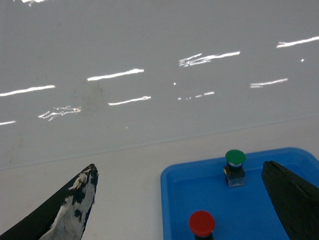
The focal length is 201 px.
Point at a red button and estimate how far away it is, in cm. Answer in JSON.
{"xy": [202, 222], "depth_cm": 29.4}
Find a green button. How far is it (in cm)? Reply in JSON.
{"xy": [235, 157], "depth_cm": 38.9}
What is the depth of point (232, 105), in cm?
58.6
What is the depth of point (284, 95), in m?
0.584
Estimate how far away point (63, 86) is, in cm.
56.9
